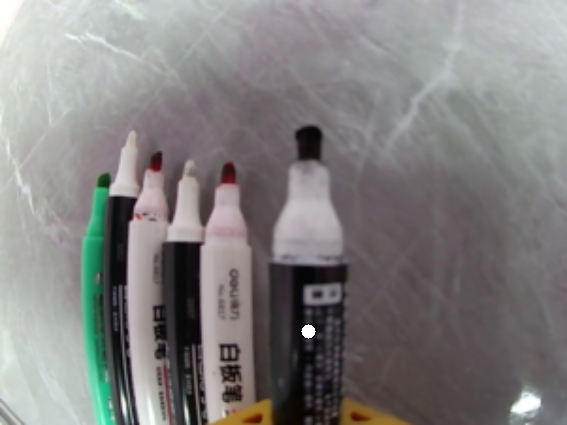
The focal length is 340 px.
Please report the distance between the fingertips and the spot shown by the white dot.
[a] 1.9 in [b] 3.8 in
a
